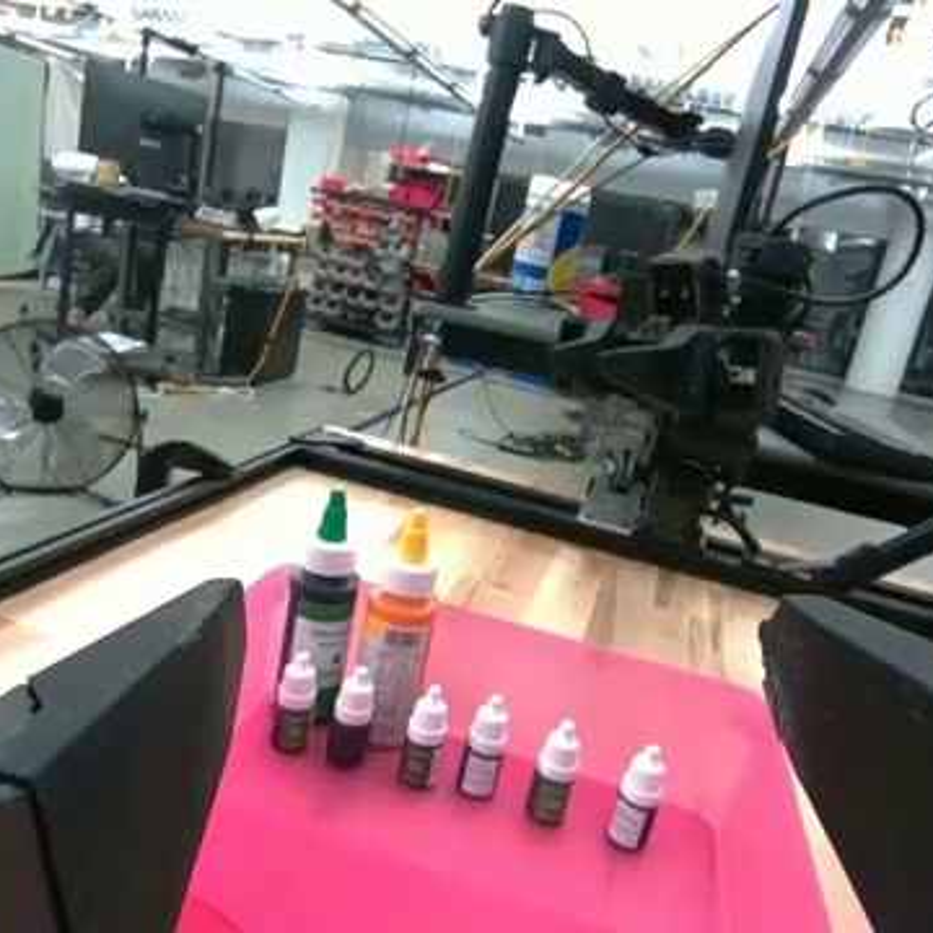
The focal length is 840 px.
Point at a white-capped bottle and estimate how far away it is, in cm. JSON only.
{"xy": [646, 773], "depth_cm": 40.3}
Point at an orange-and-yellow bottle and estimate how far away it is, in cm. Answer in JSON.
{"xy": [397, 625], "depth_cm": 41.7}
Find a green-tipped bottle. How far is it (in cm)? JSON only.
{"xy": [322, 579], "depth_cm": 42.1}
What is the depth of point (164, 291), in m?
4.191
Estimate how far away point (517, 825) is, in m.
0.403
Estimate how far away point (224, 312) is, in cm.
416.5
